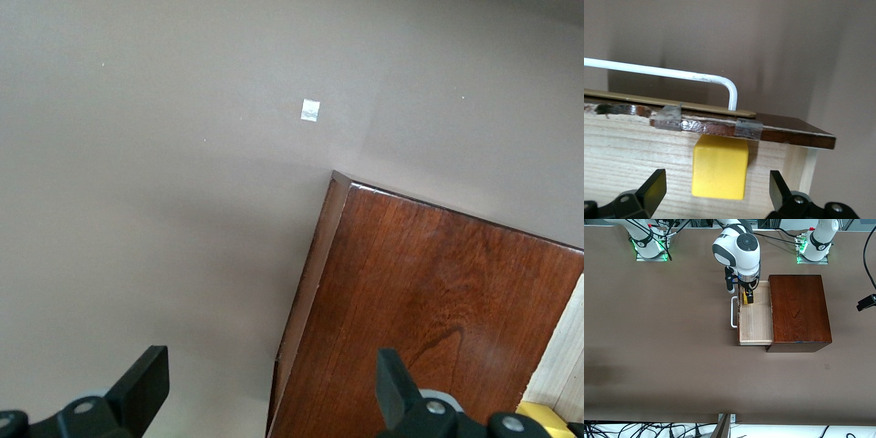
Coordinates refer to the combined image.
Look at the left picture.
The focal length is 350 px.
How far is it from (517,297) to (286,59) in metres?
0.428

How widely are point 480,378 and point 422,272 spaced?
143mm

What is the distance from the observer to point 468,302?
0.366 m

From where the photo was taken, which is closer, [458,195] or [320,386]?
[320,386]

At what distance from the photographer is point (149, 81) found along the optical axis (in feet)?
1.722

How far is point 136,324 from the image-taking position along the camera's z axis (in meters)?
0.602

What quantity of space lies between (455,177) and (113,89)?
0.540 m

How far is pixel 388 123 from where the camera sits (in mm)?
534

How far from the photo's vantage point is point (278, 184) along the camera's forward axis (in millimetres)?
554

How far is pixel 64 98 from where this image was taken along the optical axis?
0.531 m

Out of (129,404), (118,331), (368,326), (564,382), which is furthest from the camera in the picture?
(118,331)

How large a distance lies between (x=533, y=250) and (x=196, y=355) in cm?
52.6

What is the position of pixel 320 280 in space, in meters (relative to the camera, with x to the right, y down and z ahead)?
(0.026, 0.059, 0.362)

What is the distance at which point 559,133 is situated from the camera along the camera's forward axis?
534 millimetres

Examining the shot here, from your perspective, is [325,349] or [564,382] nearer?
[325,349]

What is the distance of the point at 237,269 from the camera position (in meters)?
0.581

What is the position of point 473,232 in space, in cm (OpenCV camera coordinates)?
(17.8, 1.0, 35.2)
